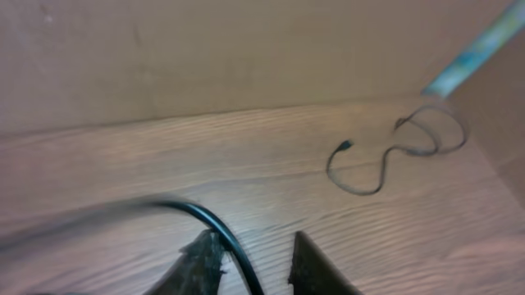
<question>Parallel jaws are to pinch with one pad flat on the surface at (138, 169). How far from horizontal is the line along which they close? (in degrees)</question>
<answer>90°</answer>
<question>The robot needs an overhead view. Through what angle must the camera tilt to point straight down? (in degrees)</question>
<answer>32°</answer>
